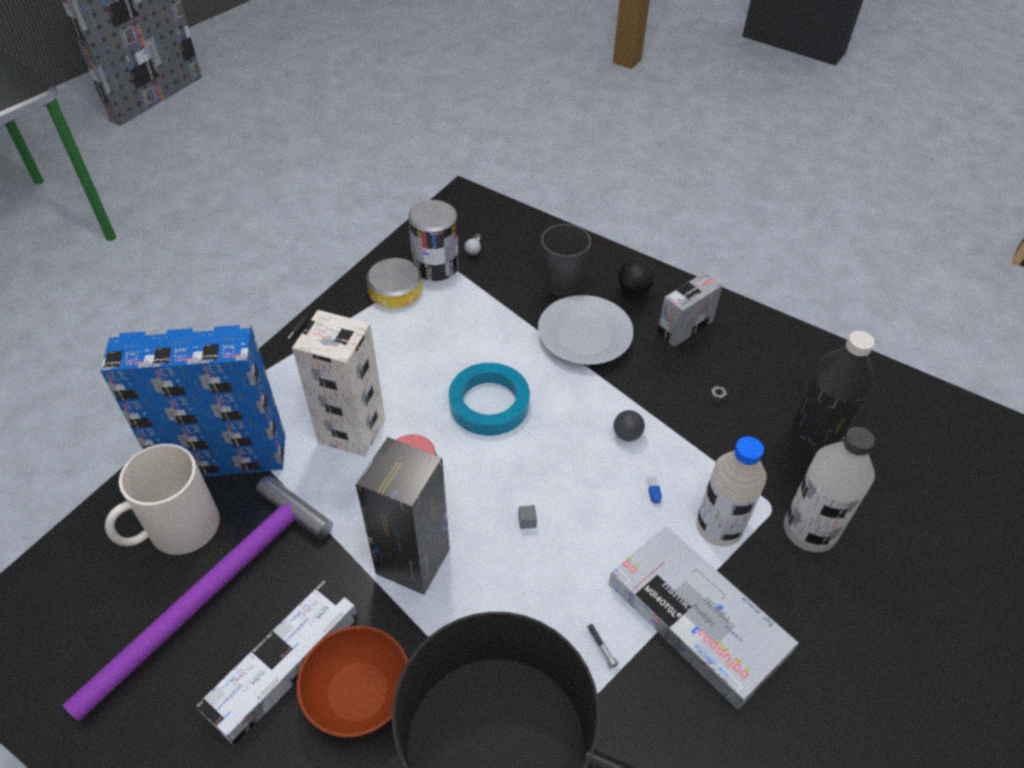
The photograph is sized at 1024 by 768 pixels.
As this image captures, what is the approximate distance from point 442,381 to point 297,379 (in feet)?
0.685

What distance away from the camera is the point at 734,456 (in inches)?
38.46

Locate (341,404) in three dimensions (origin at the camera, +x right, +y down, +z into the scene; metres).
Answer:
(-0.213, 0.026, 1.074)

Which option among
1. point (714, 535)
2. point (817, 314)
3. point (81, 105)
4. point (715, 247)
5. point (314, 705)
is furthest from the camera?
point (81, 105)

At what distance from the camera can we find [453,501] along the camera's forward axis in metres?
1.109

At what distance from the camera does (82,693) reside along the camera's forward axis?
91.8cm

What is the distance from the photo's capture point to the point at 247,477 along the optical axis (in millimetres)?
1128

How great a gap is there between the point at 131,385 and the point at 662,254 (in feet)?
5.530

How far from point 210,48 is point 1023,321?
2744mm

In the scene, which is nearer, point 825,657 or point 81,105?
point 825,657

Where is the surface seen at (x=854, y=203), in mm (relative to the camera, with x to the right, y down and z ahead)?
(1016, -535, 2545)

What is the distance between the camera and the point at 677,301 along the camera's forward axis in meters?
1.241

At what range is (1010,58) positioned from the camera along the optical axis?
3097mm

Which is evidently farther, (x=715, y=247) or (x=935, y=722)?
(x=715, y=247)

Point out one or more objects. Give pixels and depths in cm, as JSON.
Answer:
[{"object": "plate", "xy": [585, 329], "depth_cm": 130.4}]

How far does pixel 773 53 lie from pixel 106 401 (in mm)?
2504

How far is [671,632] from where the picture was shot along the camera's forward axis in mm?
970

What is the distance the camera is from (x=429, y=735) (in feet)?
3.005
